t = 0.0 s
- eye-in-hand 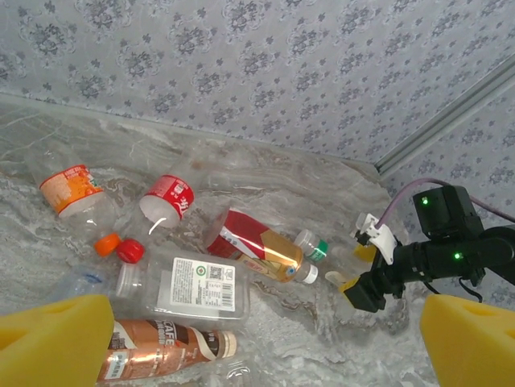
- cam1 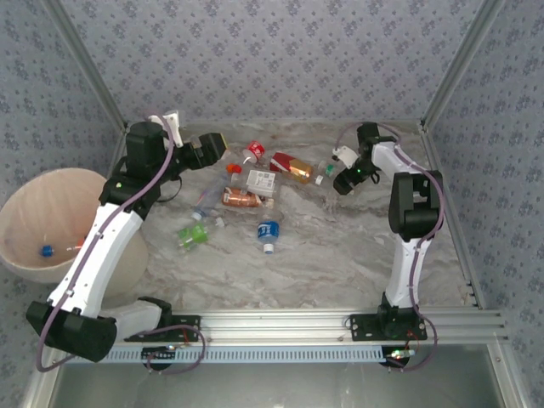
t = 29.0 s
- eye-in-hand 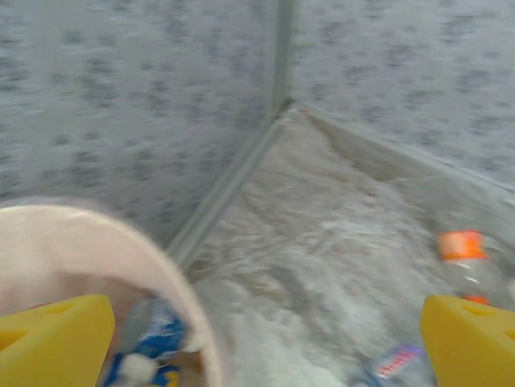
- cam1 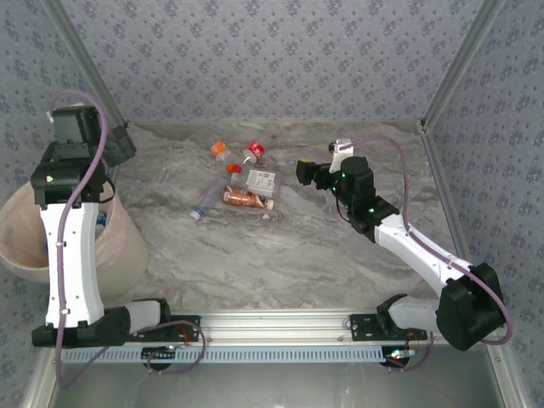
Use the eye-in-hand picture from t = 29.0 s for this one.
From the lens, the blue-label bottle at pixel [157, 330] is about 32.4cm away.
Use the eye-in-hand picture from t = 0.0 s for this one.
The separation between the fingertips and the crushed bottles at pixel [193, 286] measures 31.9cm.
